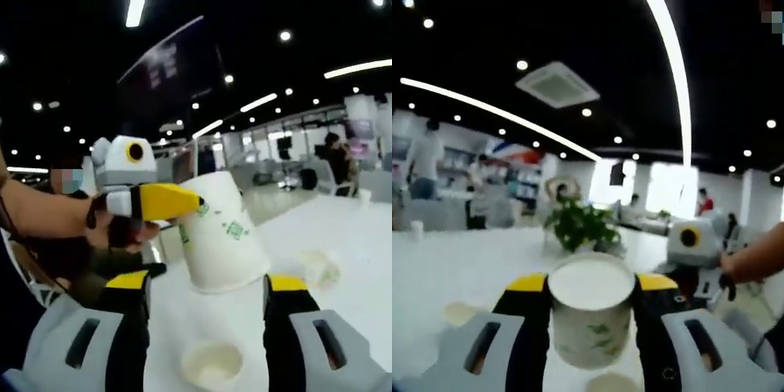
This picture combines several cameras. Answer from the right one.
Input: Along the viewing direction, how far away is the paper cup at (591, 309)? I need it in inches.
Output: About 3 in from the camera.
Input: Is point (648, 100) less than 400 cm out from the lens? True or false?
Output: true
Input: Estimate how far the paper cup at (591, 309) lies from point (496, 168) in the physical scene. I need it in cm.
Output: Roughly 559 cm in a straight line.
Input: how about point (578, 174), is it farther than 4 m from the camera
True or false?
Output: true
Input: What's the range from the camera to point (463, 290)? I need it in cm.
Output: Around 36 cm.
